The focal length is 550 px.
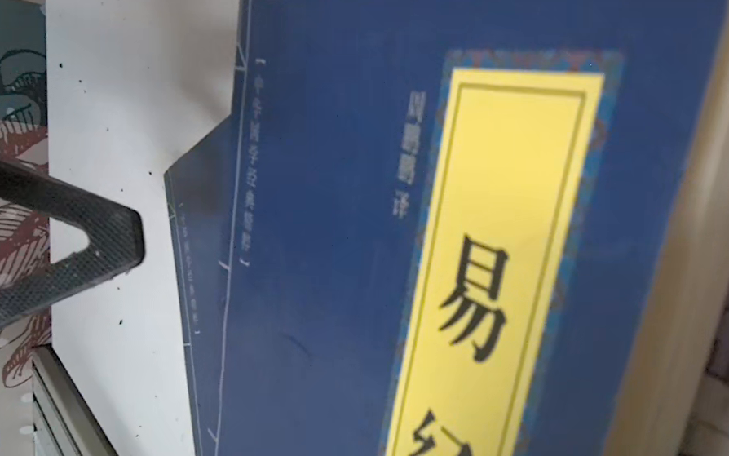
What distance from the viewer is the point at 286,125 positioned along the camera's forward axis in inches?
5.42

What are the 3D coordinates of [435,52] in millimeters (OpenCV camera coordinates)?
(13, -27, 95)

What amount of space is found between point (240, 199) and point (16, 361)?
49.9cm

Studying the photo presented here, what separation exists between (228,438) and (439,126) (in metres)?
0.115

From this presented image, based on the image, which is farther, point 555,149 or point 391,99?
point 391,99

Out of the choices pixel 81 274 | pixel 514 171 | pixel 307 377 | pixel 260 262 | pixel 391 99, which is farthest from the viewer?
pixel 81 274

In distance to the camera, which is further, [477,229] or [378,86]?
[378,86]

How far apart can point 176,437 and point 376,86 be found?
0.754 ft

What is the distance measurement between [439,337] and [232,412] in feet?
0.313

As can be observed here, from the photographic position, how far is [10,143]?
1.733 feet

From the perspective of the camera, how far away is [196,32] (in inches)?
9.70

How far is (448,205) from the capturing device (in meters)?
0.090

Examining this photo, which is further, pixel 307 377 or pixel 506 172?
pixel 307 377

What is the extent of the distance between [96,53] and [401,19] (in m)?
0.306

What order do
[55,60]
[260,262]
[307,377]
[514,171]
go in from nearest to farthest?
[514,171], [307,377], [260,262], [55,60]

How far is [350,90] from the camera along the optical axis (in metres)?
0.116

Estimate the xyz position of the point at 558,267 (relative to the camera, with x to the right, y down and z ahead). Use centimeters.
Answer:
(2.6, 0.5, 6.9)

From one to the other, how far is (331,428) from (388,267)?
0.123 ft

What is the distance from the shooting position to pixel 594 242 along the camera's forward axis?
0.064 meters

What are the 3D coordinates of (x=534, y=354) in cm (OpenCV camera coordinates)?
(2.3, 1.6, 7.1)

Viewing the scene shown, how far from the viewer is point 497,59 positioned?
0.082 metres

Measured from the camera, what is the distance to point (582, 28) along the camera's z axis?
6.9cm

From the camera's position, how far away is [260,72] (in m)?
0.148
